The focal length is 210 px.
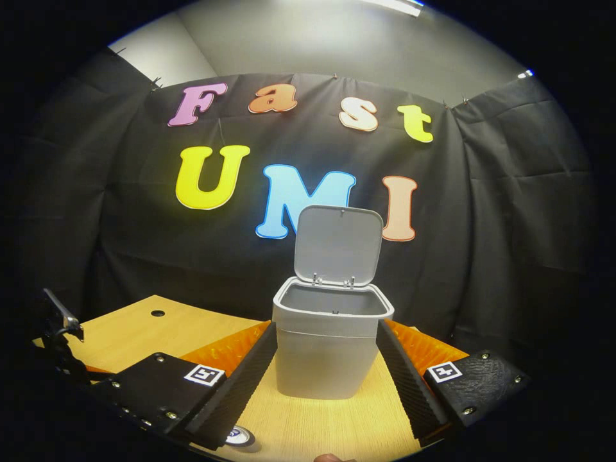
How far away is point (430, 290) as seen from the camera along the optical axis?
0.722 meters

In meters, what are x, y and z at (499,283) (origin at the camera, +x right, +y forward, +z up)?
(0.793, 0.538, -0.248)

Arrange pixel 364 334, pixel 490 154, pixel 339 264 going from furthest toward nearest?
1. pixel 490 154
2. pixel 339 264
3. pixel 364 334

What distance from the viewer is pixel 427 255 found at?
736 millimetres

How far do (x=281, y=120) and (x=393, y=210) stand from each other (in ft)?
2.087

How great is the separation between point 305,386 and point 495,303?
0.833 metres

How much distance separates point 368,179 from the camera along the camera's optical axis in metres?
0.755

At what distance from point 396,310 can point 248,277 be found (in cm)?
61.6

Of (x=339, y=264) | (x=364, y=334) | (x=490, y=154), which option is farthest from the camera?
(x=490, y=154)

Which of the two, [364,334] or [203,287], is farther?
[203,287]

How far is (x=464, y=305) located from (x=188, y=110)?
165.4 centimetres

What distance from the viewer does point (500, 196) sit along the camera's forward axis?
586mm

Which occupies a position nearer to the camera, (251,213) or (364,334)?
(364,334)

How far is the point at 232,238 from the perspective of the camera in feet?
2.320

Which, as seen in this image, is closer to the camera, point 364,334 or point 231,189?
point 364,334

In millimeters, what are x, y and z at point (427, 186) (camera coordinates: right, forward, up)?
(514, 759, 227)

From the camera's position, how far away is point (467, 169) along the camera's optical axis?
29.89 inches

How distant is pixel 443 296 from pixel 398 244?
0.365 meters

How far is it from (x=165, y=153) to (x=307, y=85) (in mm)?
765

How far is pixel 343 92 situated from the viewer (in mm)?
795

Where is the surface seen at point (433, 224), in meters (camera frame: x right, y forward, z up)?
(0.530, 0.746, 0.037)

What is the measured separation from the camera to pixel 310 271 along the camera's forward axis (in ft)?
1.536

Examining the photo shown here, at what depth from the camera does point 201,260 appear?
0.693 m
